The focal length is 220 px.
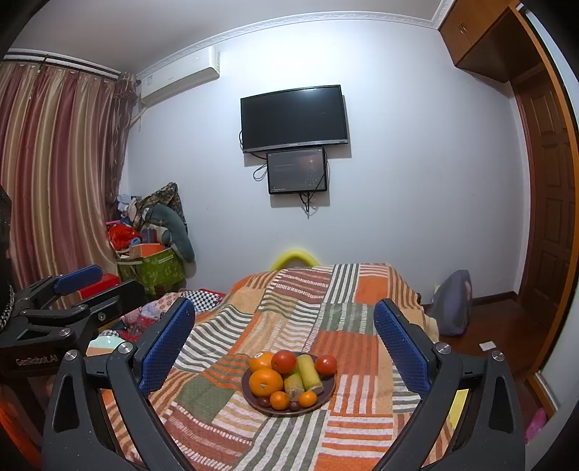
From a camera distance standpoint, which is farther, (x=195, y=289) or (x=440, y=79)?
(x=195, y=289)

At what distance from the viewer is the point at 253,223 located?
5.306ft

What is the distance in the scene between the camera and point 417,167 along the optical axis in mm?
1267

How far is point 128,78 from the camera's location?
1356 mm

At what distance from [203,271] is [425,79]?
237.5 cm

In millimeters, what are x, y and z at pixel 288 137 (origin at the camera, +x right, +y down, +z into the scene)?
(40, -673, 1365)

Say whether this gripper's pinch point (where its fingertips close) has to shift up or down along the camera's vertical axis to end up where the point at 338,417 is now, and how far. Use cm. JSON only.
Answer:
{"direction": "down", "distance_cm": 27.0}

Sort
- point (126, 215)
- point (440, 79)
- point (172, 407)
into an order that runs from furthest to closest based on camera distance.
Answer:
point (126, 215) → point (440, 79) → point (172, 407)

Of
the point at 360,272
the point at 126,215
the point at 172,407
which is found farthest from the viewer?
the point at 126,215

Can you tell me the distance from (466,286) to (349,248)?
907 millimetres

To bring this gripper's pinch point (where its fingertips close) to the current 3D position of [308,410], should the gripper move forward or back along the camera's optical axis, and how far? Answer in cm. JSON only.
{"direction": "forward", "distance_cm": 17.6}

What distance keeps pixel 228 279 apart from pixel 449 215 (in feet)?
5.827

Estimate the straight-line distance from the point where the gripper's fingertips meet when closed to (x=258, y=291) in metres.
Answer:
0.653

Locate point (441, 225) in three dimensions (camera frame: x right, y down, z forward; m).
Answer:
(1.129, -0.101, 1.300)

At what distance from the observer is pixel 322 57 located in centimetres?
122.7

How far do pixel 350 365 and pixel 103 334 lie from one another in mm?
993

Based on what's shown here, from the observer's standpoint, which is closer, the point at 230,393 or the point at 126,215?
the point at 230,393

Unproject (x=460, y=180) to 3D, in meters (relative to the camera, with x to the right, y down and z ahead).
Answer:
(1.282, -0.428, 1.192)

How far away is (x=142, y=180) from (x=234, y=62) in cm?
135.0

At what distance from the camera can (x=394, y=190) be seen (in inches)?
52.81

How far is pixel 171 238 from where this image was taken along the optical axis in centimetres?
162.7

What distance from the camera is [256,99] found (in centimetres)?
134.8

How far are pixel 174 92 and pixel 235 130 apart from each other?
81.5 cm

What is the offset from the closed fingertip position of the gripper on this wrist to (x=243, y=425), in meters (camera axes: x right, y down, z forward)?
(-0.068, 0.282, 0.153)

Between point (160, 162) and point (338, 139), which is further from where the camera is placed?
point (160, 162)

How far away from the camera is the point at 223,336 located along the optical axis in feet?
1.876

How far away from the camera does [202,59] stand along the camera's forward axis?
1.274 meters
